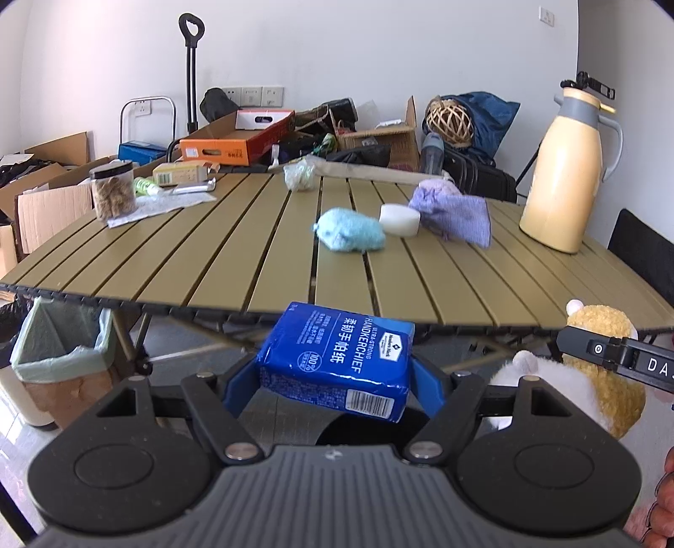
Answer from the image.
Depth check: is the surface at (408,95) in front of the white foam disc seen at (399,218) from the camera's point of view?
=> no
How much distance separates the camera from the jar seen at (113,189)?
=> roughly 42.8 centimetres
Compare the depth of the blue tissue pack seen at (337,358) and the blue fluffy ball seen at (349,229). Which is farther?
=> the blue fluffy ball
